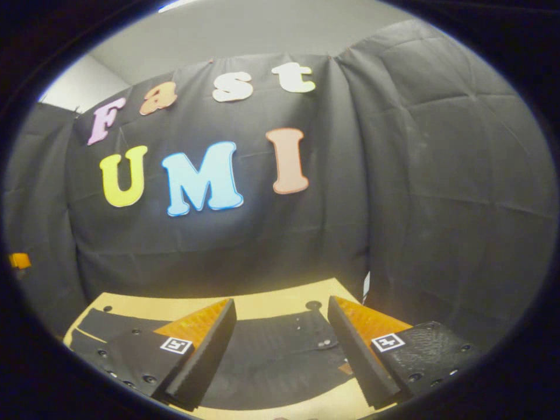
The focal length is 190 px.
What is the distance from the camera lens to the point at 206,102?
2.243 feet

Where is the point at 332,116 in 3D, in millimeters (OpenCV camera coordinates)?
(223, -458, 712)

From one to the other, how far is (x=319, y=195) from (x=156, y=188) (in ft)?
2.452

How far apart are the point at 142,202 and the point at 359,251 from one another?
1096 mm

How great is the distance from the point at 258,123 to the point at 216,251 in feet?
2.153

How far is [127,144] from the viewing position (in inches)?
27.66

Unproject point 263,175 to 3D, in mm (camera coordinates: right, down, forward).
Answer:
(-63, -162, 769)

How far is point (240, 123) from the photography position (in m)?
0.718

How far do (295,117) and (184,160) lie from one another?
0.515 meters

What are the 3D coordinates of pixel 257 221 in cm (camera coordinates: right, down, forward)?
(-9.5, 5.3, 81.3)

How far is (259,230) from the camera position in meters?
0.824

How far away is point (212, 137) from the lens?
727mm

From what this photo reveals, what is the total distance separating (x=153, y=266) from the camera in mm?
830

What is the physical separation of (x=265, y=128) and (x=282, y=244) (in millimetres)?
563

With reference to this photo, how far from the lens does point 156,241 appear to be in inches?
32.04

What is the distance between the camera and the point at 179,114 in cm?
69.5

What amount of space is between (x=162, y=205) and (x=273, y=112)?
681 millimetres

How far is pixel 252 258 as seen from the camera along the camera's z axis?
845mm
